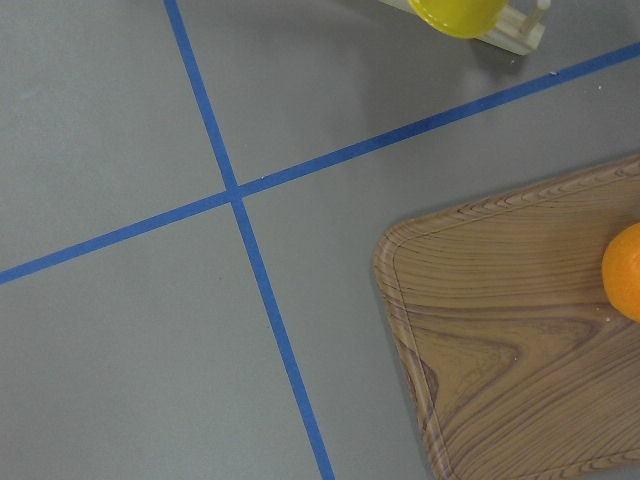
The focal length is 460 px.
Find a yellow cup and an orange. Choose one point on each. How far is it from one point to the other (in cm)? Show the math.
Yellow cup: pixel (465, 19), depth ≈ 29.6 cm
Orange: pixel (621, 260), depth ≈ 30.5 cm
Difference in the image plane ≈ 18.7 cm
Depth difference = 30.5 − 29.6 = 0.9 cm
Total distance = √(difference in the image plane² + depth difference²) = √(18.7² + 0.9²) = 18.7 cm
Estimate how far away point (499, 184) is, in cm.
36.1
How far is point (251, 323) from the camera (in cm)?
38.1
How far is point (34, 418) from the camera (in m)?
0.40
